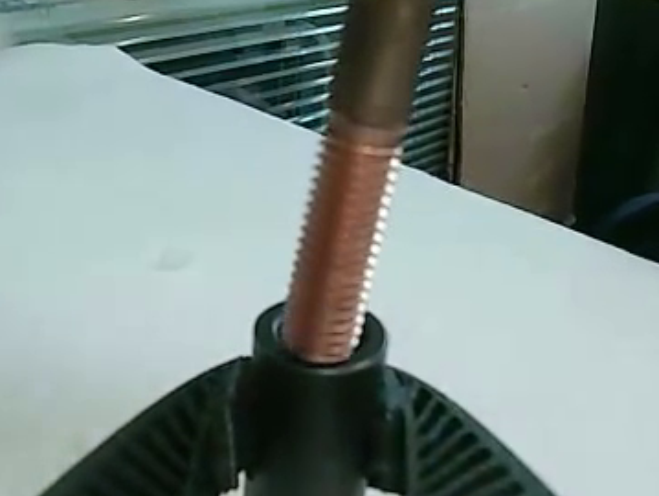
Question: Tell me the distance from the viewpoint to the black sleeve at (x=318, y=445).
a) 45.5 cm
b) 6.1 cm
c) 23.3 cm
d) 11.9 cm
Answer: d

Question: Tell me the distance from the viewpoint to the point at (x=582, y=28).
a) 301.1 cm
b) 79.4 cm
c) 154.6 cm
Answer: c

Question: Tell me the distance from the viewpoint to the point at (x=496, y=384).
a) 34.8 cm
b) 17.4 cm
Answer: a

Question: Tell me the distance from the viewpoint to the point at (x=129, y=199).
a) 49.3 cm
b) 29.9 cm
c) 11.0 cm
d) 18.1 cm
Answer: a

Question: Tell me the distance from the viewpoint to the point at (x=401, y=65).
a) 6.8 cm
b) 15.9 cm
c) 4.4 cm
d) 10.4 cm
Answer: d

